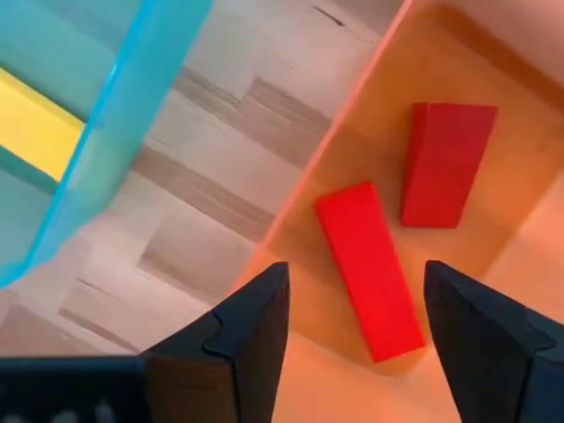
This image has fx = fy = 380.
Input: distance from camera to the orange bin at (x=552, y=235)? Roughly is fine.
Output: ~7 in
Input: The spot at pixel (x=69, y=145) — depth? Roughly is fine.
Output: ~7 in
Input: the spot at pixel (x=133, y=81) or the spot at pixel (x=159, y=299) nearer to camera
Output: The spot at pixel (x=133, y=81)
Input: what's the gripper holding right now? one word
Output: Nothing
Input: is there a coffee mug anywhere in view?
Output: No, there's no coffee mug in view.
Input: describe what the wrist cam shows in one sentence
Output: Dark gripper fingers are over an orange bin with two red blocks in it, next to a translucent blue bin with a yellow object inside, on a wood-look surface.
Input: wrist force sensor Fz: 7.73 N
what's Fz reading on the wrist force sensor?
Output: Fz is reading 7.73 N.
